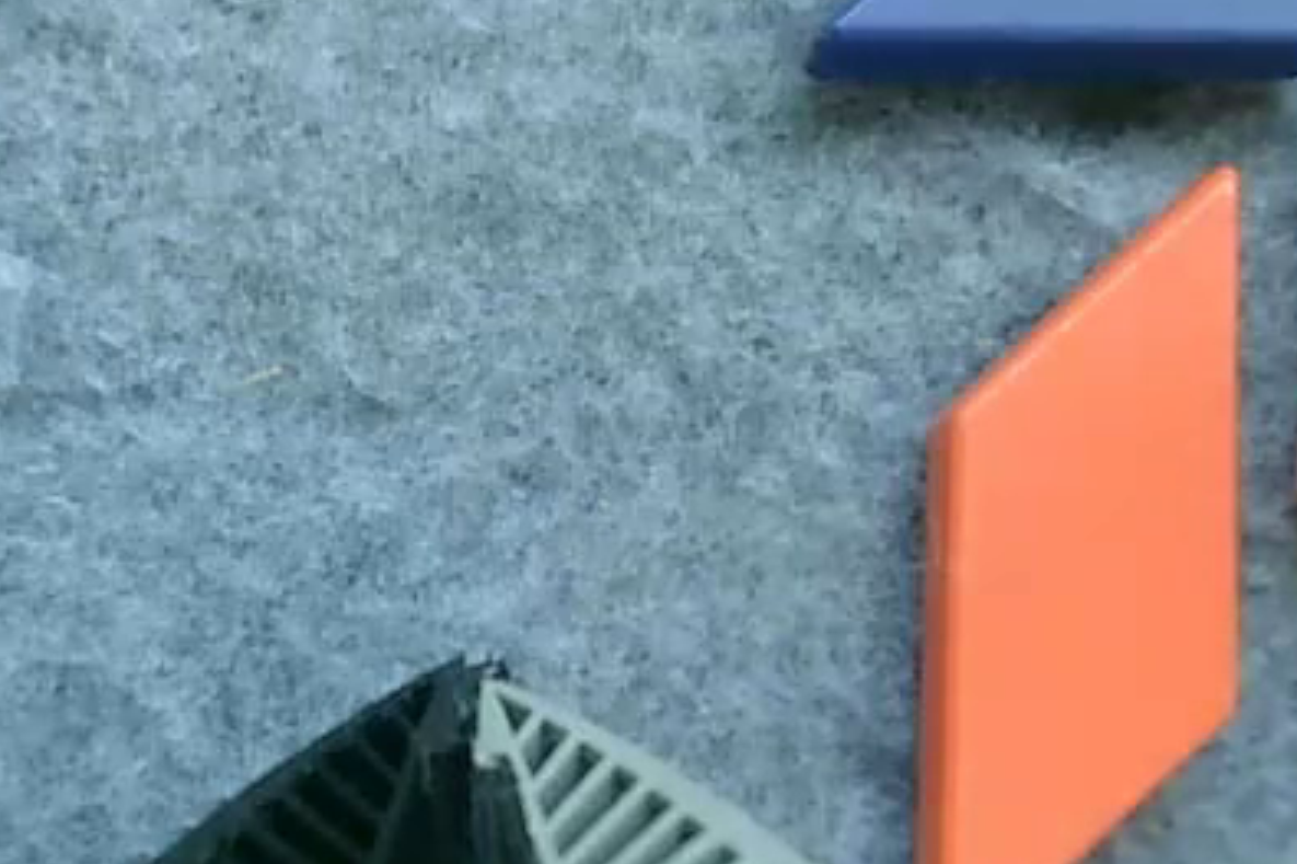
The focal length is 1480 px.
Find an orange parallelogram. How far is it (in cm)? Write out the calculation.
Location: (1078, 619)
Opposite edges: (930, 564), (1235, 574)
Apparent size = √((1235 - 930)² + (574 - 564)²) = 305 px
True size ≈ 2.6 cm
Distance = focal length × true size / apparent size = 1480 × 2.6 / 305 = 12.6 cm
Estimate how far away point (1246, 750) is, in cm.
13.4
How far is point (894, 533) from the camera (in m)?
0.14
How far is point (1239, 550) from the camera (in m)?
0.14
